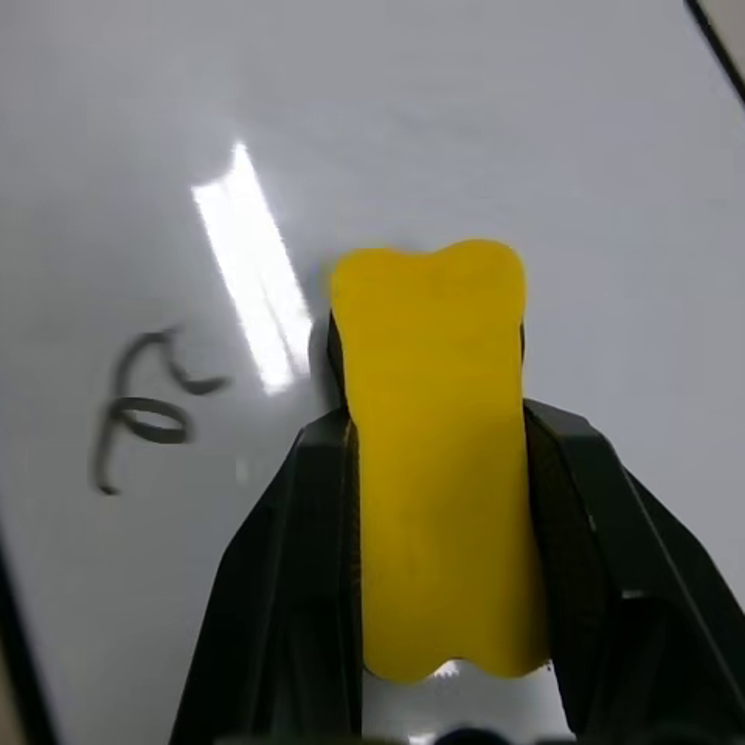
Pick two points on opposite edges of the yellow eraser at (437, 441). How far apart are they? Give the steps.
True span ~ 6.1 cm
Opposite edges: (426, 253), (451, 658)
Span in the image = sqrt((451 - 426)**2 + (658 - 253)**2) = 406 px
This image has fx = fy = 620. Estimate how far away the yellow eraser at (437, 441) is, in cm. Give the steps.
Distance from the camera = focal length * true span / span in the image = 620 * 6.1 / 406 = 9.3 cm
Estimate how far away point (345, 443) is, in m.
0.082
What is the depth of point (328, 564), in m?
0.063
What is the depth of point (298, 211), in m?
0.120
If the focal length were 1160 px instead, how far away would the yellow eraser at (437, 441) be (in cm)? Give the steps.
Distance from the camera = focal length * true span / span in the image = 1160 * 6.1 / 406 = 17.4 cm
